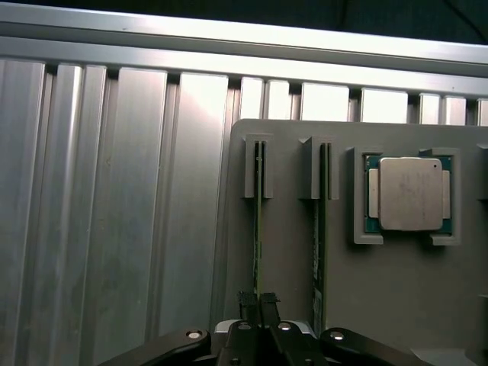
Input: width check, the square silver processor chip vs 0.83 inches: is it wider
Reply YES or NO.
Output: YES.
